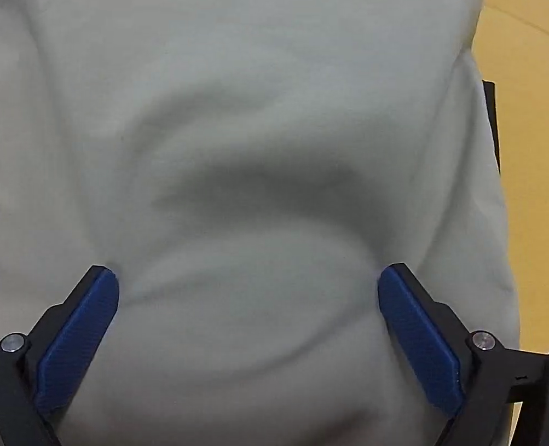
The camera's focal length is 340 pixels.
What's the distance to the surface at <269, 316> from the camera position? 10.1 cm or so.
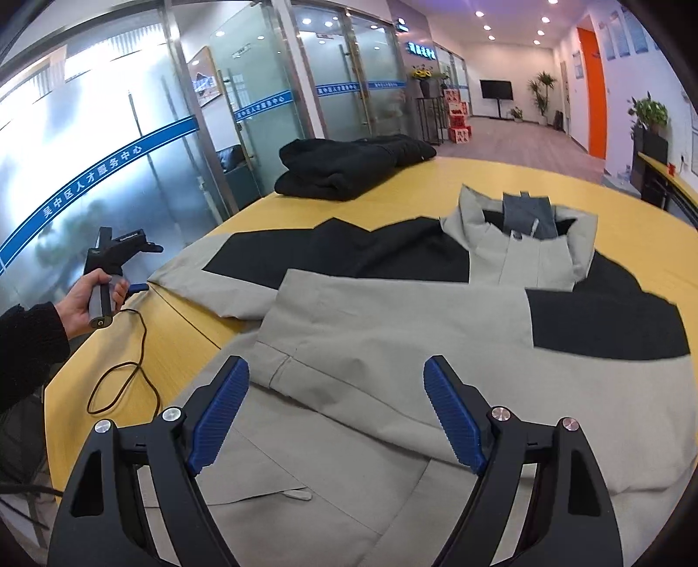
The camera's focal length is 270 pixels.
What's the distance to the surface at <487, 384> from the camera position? 17.5 cm or so.
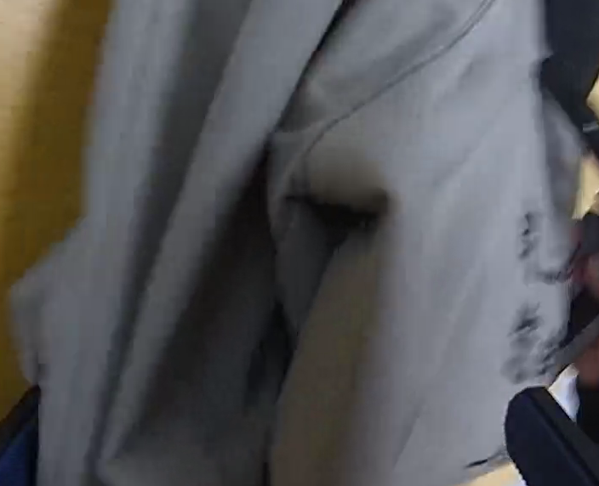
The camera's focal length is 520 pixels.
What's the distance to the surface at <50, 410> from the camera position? 9.7 cm or so.
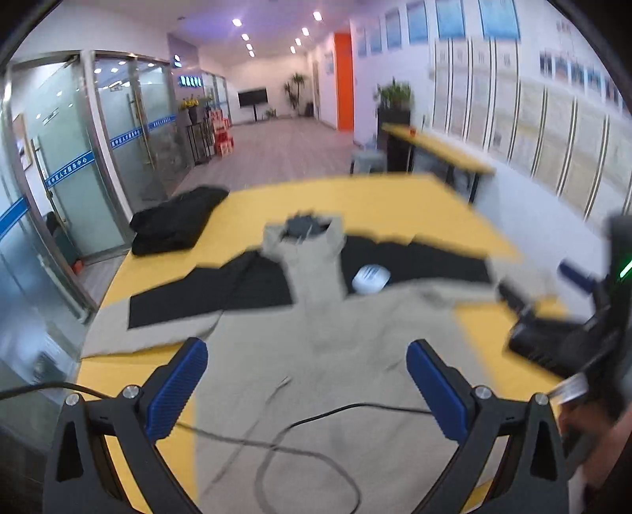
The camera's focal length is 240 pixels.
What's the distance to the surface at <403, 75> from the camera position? 200.2 cm or so.
